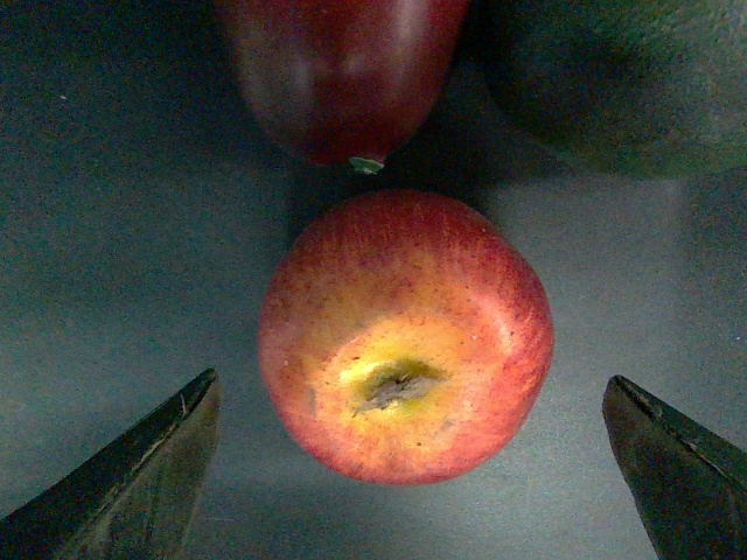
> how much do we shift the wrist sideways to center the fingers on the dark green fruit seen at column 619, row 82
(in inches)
1.7 to the right
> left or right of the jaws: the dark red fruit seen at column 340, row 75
left
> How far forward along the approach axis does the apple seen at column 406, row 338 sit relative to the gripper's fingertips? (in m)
0.006
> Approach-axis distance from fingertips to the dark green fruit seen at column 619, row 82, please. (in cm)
2.6
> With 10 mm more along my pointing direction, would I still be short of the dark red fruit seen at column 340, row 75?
yes
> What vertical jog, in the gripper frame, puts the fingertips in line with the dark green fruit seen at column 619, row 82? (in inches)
2.3 up
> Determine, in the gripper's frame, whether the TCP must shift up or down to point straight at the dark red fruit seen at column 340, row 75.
up
